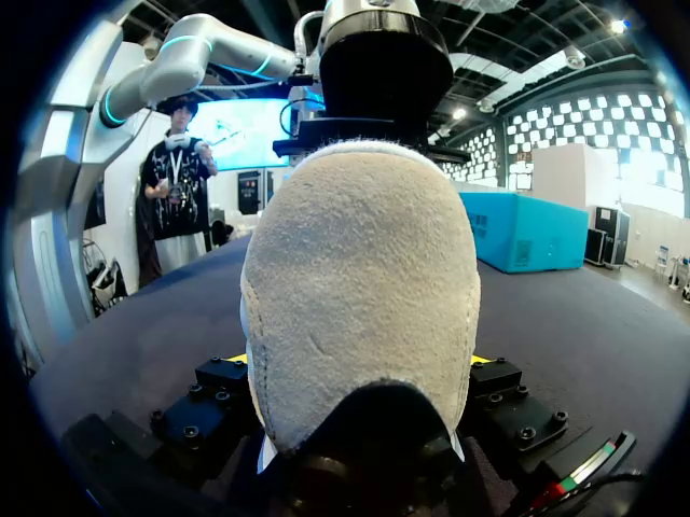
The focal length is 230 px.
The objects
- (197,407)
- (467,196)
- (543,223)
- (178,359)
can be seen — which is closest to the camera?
(197,407)

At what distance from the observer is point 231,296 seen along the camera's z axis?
256mm

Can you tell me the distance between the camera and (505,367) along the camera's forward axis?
2.89 inches

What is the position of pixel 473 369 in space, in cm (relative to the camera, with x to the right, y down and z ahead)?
(4.7, 4.3, 7.8)

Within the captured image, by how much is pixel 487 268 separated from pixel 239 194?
4655 millimetres

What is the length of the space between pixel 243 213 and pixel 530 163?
686.3cm

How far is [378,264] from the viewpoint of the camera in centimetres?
5.4

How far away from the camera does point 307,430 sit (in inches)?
1.89

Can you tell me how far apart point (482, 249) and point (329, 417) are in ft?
1.489

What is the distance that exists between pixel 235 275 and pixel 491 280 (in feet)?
1.346

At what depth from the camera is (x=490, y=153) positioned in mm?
5305

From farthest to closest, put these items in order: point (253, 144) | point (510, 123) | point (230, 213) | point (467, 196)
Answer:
point (510, 123)
point (230, 213)
point (253, 144)
point (467, 196)

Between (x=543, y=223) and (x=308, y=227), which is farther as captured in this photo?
(x=543, y=223)

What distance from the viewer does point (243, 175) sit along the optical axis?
151.93 inches

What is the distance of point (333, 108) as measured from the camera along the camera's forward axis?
117 millimetres

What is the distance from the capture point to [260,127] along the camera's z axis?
1.491 m

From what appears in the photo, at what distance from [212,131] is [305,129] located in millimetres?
1999

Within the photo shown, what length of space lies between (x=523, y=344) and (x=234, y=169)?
199.0 cm

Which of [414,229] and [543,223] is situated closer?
[414,229]

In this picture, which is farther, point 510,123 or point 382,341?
point 510,123

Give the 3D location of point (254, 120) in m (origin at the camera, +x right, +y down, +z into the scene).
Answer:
(-0.871, -1.202, 1.455)

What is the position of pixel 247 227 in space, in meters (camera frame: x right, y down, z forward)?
(-2.133, -0.702, 3.888)

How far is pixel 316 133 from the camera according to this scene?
0.417 ft
